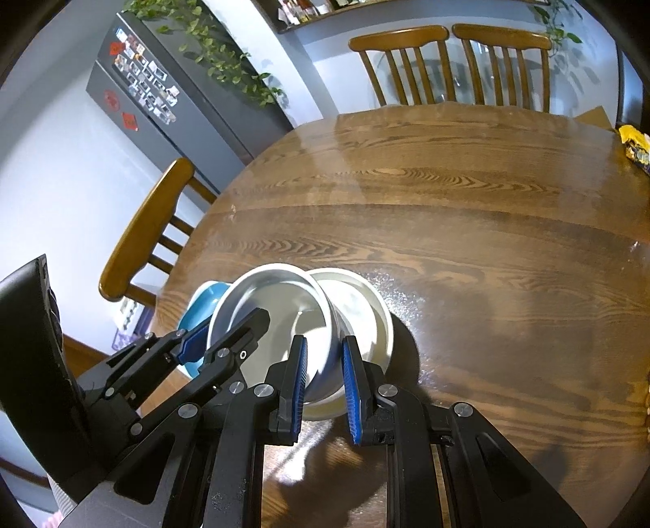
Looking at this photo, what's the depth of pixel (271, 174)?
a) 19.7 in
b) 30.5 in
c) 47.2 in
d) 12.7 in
a) 19.7 in
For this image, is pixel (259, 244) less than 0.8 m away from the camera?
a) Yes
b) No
a) Yes
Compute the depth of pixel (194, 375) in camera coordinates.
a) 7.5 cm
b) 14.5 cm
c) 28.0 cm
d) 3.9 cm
c) 28.0 cm
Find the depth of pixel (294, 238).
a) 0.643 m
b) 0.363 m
b) 0.363 m
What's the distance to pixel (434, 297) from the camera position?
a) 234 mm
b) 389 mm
a) 234 mm
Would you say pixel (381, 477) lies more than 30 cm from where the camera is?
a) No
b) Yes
a) No
